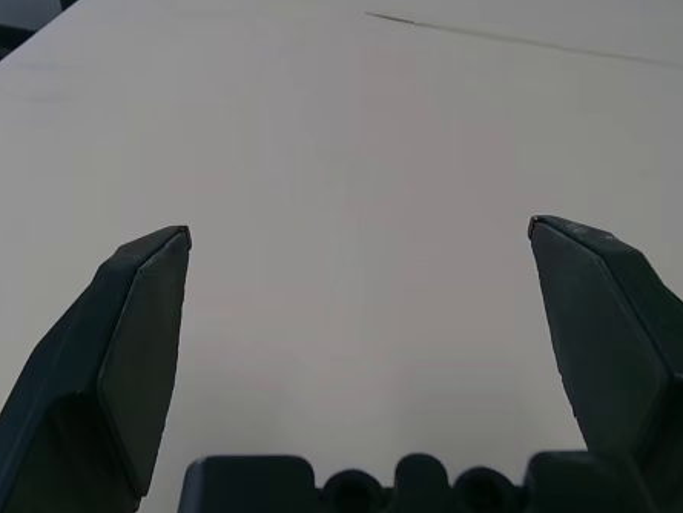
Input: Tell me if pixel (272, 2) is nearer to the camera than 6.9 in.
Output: No.
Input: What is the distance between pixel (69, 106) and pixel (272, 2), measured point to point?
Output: 6.5 in.
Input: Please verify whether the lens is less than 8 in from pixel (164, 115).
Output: No.
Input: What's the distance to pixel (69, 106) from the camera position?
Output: 11.8 in.
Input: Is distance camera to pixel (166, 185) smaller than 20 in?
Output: Yes.
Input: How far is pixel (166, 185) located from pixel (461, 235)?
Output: 5.1 in.
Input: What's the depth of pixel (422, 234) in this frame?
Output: 10.1 in.
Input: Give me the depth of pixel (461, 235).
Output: 10.2 in.
